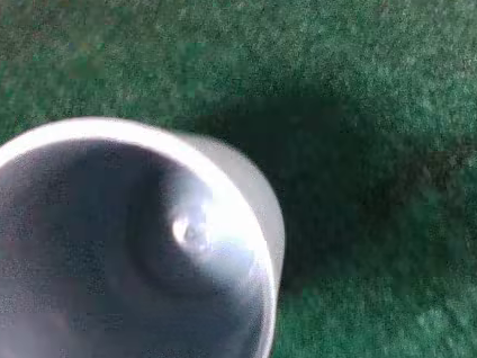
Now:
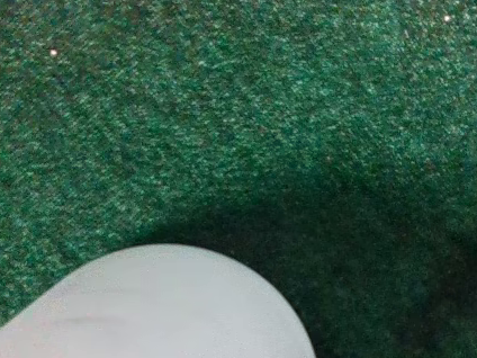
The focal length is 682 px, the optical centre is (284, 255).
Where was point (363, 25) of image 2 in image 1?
out of view
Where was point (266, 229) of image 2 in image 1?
[275, 126]
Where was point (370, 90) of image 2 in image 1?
[352, 31]
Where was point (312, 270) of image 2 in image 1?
[306, 157]
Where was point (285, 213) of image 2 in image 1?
[289, 115]
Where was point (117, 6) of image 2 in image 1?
out of view
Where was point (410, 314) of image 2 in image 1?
[373, 192]
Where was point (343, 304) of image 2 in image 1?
[327, 183]
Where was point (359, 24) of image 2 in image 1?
out of view
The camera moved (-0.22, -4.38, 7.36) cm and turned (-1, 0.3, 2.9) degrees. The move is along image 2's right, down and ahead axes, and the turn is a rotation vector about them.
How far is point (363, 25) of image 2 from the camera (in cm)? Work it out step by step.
Same point in image 1: out of view, so can't triangulate
Depth by eye ~ 16.3 cm
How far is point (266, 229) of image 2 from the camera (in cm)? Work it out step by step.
Same point in image 1: (275, 126)
Lens distortion: small
With the camera's turn undone = (275, 126) rotated by (1, -0.3, -2.9) degrees = (265, 114)
Shift in y = 114 - 229 = -115 px
Pixels from centre = 114 - 255 = -141 px
Depth = (focal length * move down - pixels from centre * move ahead) / shift = (682 * (-4.38) - (-141) * 7.36) / (-115) = (-2987.16 - (-1037.76)) / (-115) = -1949.4 / (-115) = 17.0 cm
